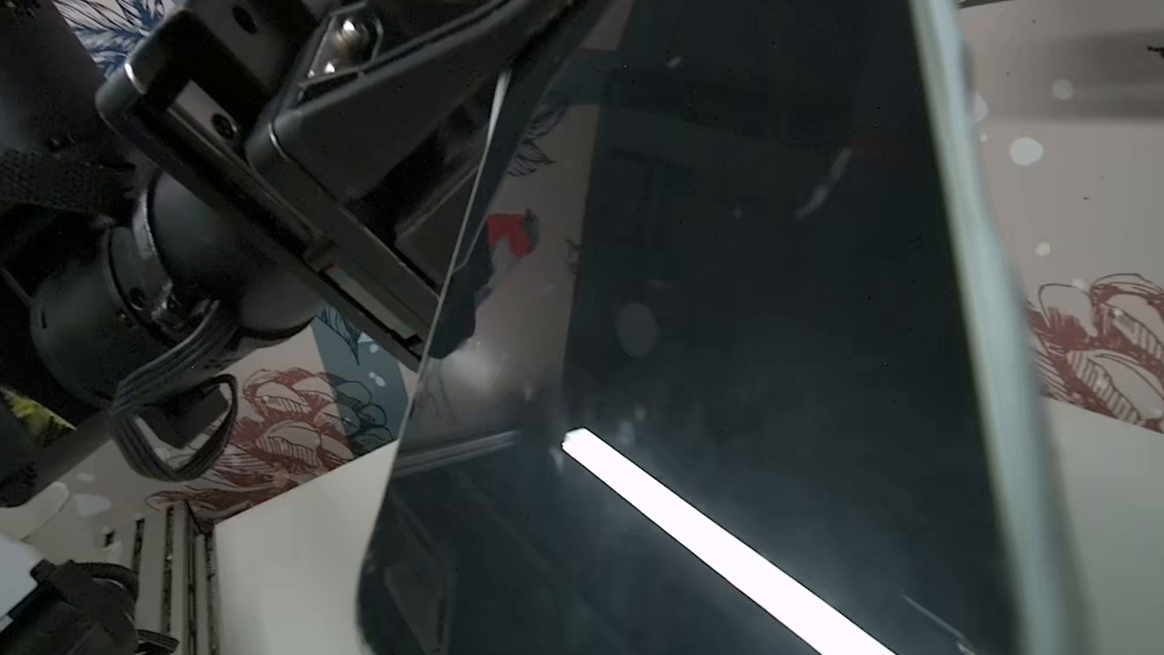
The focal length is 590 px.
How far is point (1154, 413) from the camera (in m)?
0.486
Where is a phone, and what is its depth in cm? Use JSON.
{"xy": [787, 410], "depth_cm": 5.5}
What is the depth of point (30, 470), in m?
0.193
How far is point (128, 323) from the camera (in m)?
0.167
